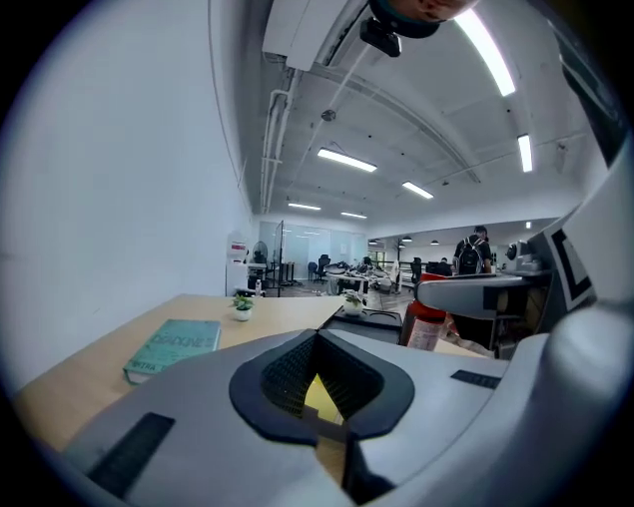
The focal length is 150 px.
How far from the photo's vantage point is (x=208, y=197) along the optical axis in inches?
44.23

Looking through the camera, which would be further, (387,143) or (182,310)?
(387,143)

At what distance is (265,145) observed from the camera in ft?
7.078

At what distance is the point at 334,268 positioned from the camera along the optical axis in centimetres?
258.8

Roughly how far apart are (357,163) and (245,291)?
2928 mm

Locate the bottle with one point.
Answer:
[426,322]

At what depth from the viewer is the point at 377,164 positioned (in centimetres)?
368.3

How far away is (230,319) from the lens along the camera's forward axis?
495 millimetres

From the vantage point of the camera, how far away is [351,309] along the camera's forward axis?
1.423 feet

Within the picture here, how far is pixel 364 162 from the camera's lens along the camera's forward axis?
2.568 meters

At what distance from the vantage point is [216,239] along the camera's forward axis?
1471mm

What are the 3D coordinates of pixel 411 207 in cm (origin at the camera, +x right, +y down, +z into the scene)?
(346.9, -170.5, 485.8)

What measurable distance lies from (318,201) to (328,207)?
1.480 feet

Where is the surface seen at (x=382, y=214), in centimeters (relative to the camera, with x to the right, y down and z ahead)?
(255.7, -153.6, 547.7)

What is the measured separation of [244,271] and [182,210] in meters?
1.520

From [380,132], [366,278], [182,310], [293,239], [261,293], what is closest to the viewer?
[182,310]

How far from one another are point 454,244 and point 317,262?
5.152 metres

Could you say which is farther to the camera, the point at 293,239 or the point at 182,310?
the point at 293,239
